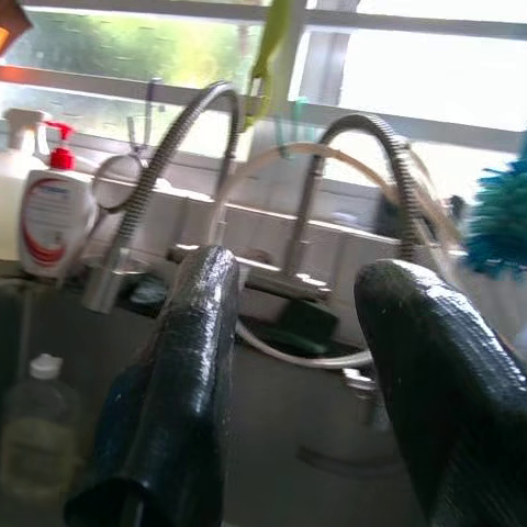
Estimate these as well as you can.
How far off is the bottle at [38, 438] from whoever took this picture?
A) 19.3 cm
B) 77.6 cm
C) 48.8 cm
D) 30.7 cm
=> C)
How wide does the hand have to open to take the bottle at [38, 438]?
A) 5.2 cm
B) 7.8 cm
=> B)
